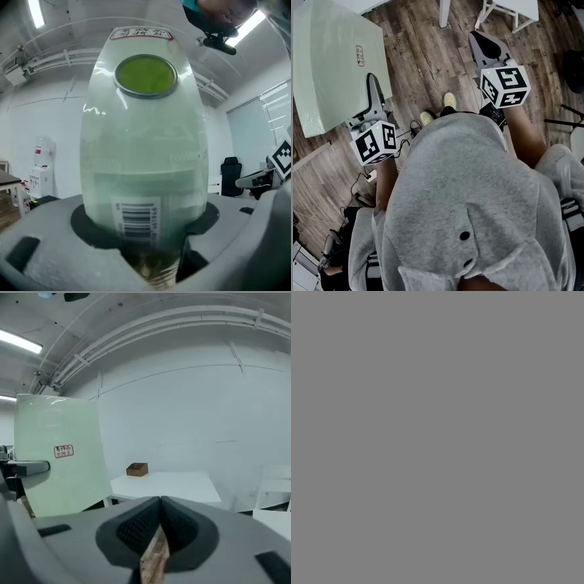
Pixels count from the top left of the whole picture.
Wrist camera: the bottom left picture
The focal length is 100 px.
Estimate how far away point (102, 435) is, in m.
1.708
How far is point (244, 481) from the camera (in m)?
1.011
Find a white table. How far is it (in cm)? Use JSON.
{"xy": [166, 485], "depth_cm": 74.4}
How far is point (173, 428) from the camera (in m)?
1.294
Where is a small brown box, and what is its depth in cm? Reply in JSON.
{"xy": [137, 470], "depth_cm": 107.3}
